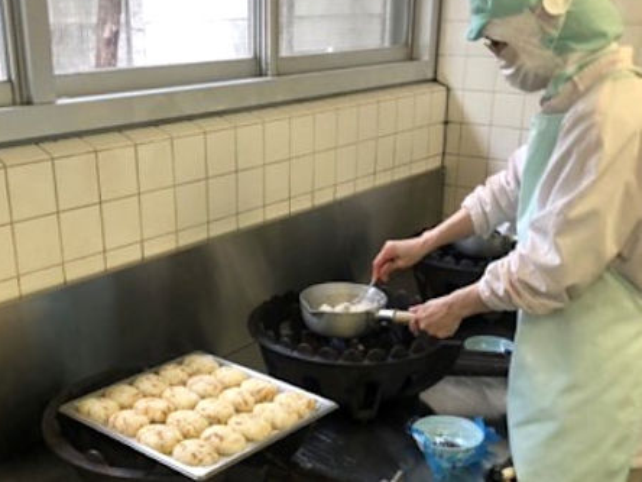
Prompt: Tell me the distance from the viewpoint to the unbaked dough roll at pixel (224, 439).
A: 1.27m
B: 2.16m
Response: B

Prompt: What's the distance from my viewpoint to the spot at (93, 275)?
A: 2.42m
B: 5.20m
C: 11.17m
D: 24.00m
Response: A

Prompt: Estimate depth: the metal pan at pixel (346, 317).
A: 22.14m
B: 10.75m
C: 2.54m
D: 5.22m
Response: C

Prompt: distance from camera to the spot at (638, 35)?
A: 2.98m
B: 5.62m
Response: A

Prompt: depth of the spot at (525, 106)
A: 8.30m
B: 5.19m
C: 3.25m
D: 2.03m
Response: C

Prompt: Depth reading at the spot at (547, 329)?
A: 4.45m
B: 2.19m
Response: B

